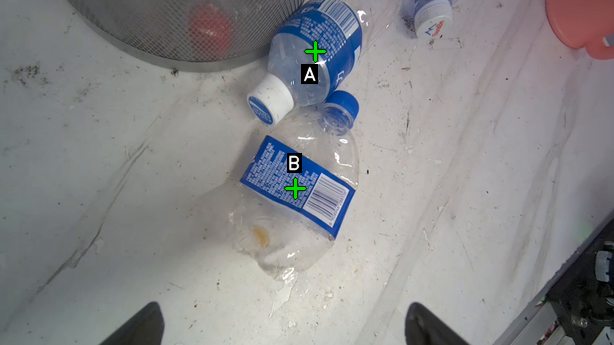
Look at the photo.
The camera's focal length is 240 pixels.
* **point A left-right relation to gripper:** right
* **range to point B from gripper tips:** 0.102 metres
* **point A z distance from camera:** 0.166 metres
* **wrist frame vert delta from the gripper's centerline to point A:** up by 0.087 metres
